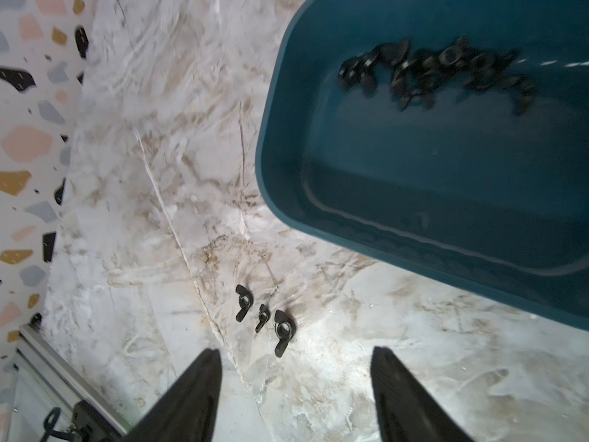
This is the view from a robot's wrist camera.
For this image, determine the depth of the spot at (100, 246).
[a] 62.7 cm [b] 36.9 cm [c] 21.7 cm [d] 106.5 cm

b

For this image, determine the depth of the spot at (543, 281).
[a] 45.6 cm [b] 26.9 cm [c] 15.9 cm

c

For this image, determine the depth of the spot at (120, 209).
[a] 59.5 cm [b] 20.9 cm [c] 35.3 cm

c

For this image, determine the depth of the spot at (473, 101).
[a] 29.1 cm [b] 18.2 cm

b

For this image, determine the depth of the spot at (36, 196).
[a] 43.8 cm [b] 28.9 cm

a

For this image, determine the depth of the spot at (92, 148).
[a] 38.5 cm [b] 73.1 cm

a

